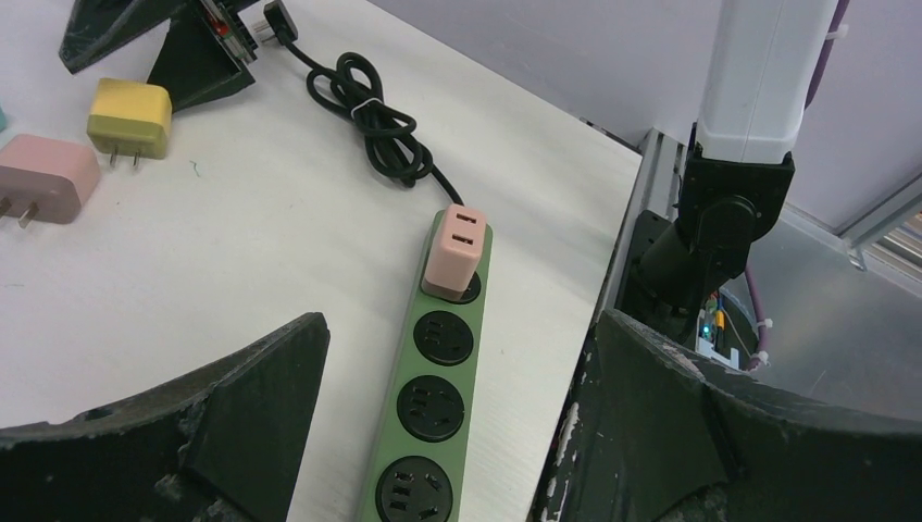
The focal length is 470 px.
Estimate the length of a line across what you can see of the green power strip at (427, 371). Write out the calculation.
Real size ≈ 4.5 cm
Opposite edges: (396, 365), (474, 380)
Apparent size = √((474 − 396)² + (380 − 365)²) = 79 px
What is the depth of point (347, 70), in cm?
43.6
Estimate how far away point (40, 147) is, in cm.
27.3
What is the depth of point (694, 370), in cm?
9.5
